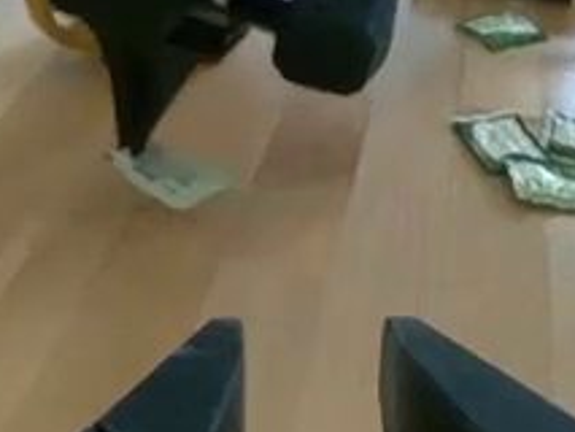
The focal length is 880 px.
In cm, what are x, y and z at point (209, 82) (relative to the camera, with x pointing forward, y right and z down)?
(50.5, -4.6, -7.7)

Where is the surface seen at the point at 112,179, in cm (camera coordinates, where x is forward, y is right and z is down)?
(42.0, -8.6, -1.8)

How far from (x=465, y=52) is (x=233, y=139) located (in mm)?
189

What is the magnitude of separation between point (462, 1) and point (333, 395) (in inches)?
15.27

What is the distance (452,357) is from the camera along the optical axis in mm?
95

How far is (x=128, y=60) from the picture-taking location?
373mm

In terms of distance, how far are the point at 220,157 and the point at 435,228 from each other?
11.3 centimetres

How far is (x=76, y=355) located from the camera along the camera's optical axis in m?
0.33

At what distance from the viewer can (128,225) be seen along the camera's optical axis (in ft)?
1.29

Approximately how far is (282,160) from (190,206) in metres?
0.06

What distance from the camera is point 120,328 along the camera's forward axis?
13.48 inches

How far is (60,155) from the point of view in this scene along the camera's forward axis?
43.2 cm

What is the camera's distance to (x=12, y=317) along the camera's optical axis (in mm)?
339

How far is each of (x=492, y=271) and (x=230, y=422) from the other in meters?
0.33

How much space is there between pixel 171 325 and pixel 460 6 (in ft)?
1.24

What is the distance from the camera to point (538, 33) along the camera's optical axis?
0.59 m

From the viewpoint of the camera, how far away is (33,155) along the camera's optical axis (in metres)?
0.43

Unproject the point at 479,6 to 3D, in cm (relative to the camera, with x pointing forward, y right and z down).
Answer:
(62.9, 13.3, -14.8)
